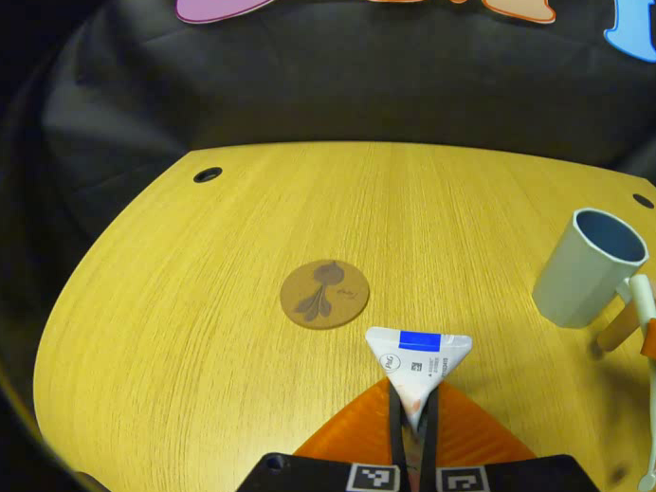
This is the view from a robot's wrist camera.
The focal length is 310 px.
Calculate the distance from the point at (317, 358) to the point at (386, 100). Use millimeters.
481 millimeters

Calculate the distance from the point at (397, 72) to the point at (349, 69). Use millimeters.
83 millimeters

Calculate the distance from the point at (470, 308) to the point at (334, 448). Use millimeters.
203 millimeters

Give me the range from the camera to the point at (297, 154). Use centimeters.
52.4 centimeters

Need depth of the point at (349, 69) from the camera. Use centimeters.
44.2 centimeters

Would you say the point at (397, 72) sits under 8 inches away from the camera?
no

